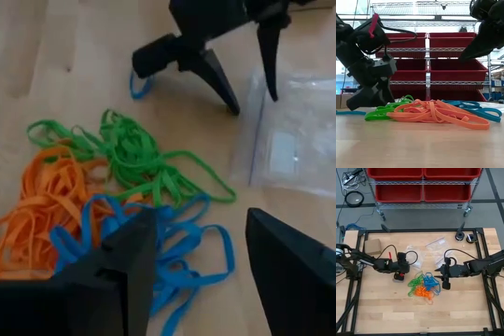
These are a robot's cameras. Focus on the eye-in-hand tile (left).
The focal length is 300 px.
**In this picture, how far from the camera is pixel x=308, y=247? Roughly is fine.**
7 cm from the camera.

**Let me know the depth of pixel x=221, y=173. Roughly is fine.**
Somewhere near 28 cm.

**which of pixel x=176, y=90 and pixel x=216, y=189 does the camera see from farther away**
Pixel x=176, y=90 is more distant.

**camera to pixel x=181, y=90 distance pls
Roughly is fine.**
Roughly 34 cm from the viewpoint.

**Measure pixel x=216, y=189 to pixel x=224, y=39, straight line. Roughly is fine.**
The distance is about 24 cm.

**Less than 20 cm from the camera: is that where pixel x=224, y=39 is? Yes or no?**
No.

